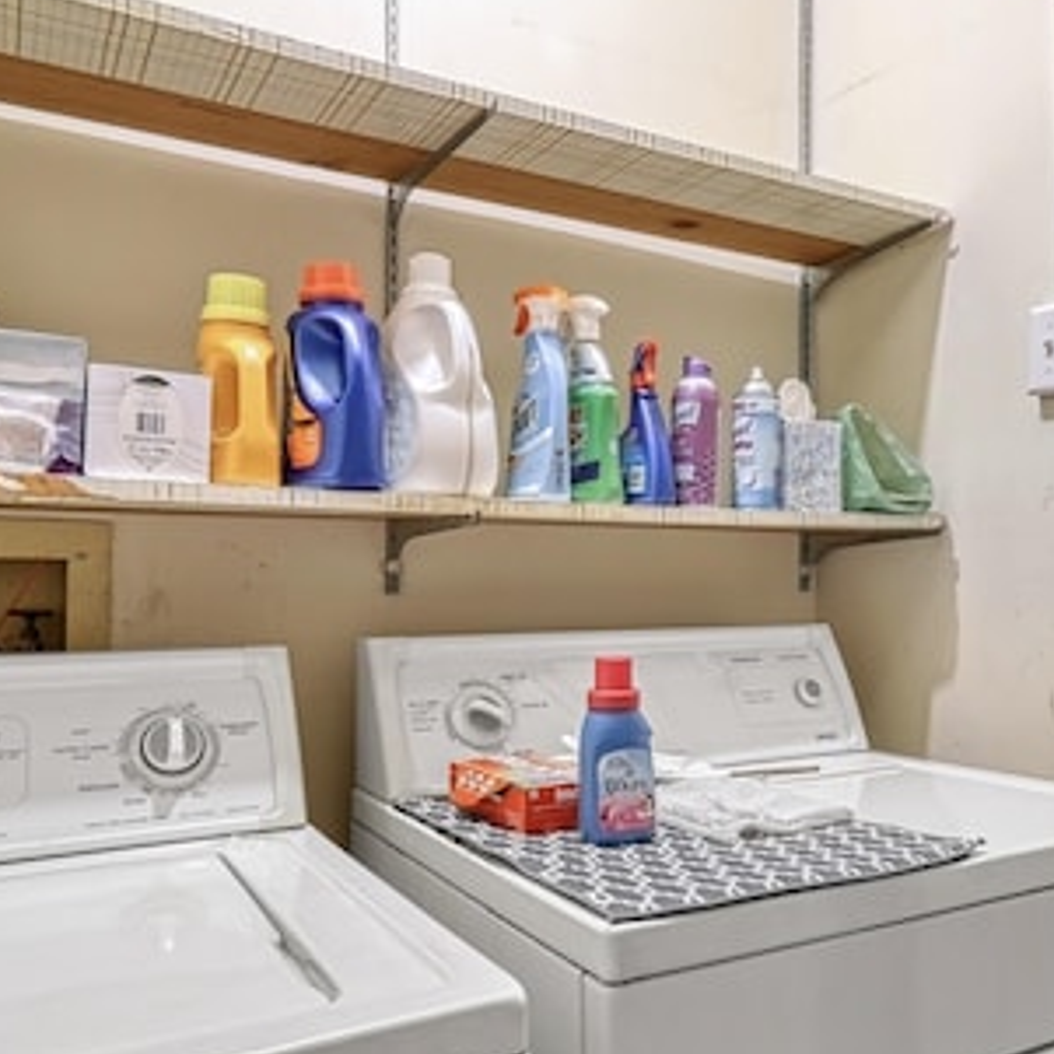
| estimated 3D distance, the dryer control panel located at (555, 698) to the small white box located at (12, 400) | 0.7 m |
| camera-to-dryer control panel located at (555, 698) distance | 1.7 m |
| the point at (978, 397) depth value | 1.9 m |
| the blue detergent bottle located at (334, 383) to the small white box located at (12, 400) depth separation | 0.2 m |
| further back: the yellow detergent bottle located at (243, 383) or the black and white patterned cloth | the yellow detergent bottle |
| the point at (390, 474) distance from viewpoint | 1.5 m |
| the point at (709, 691) distance to camera | 1.8 m |
| distance from camera to the point at (555, 597) | 1.9 m |
